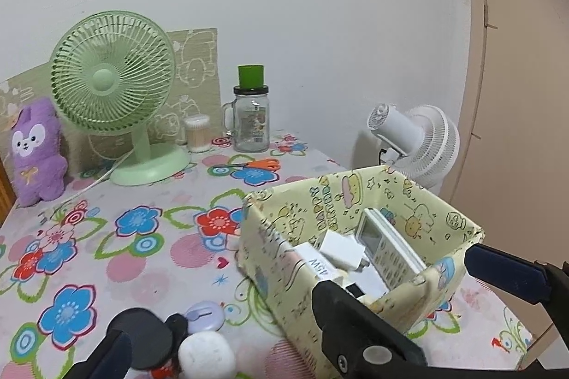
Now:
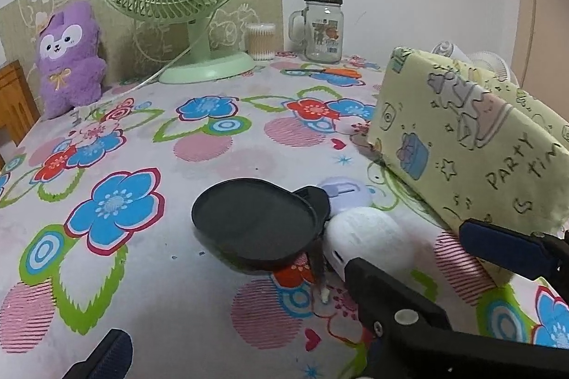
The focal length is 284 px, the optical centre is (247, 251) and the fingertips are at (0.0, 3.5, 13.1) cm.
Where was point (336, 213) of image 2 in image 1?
[190, 334]
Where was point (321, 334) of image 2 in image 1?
out of view
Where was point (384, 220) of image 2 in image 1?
[216, 342]
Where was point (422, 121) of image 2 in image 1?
[261, 260]
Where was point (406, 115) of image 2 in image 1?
[253, 252]
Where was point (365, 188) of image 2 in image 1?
[223, 309]
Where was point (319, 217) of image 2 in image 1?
[176, 338]
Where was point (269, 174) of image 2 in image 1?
[162, 298]
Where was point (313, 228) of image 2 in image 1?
[171, 346]
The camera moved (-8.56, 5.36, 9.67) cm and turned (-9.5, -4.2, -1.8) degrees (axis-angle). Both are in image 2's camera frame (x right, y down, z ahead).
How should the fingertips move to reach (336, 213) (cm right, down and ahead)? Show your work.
In image 1: (190, 334)
Lens distortion: small
Without the rotation = (190, 334) rotated by (9.5, 4.2, 1.8) degrees = (211, 283)
Parallax in x = 211 − 336 = -125 px
Pixels from centre = 211 − 247 = -36 px
Depth = (focal length × move right − pixels from centre × move ahead) / parallax = (284 × (-8.56) − (-36) × 9.67) / (-125) = (-2431.04 − (-348.12)) / (-125) = -2082.92 / (-125) = 16.7 cm
Right of the camera ≈ 5.4 cm
Down from the camera ≈ -2.3 cm
Offset = (right, down, depth) − fingertips = (5.4, -2.3, 16.7) − (0.0, 3.5, 13.1) = (5.4, -5.8, 3.6) cm
Between the fingers? no
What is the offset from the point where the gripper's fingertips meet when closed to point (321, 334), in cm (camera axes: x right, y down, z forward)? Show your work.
In image 1: out of view, so can't triangulate
Depth by eye ≈ 12.5 cm
Right of the camera ≈ 3.4 cm
Down from the camera ≈ 3.9 cm
Offset = (right, down, depth) − fingertips = (3.4, 3.9, 12.5) − (0.0, 3.5, 13.1) = (3.4, 0.4, -0.6) cm
Between the fingers? maybe
